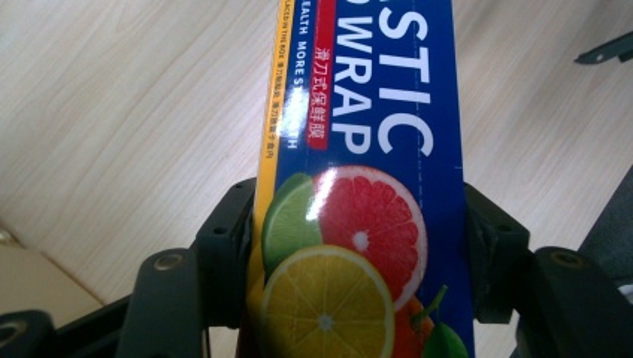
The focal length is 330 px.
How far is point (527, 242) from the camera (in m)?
0.07
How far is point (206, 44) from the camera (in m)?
0.27
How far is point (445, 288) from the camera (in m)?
0.08
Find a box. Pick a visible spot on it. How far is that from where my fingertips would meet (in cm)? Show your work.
Where the fingertips would meet: at (344, 200), depth ≈ 11.4 cm
Box: at (359, 284), depth ≈ 7.6 cm
Ahead = object depth − fingertip depth = 7.6 − 11.4 = -3.8 cm
Right of the fingertips ≈ 0.0 cm
Down from the fingertips ≈ 1.7 cm
Total distance = √(ahead² + right² + down²) = √((-3.8)² + 0.0² + 1.7²) = 4.2 cm
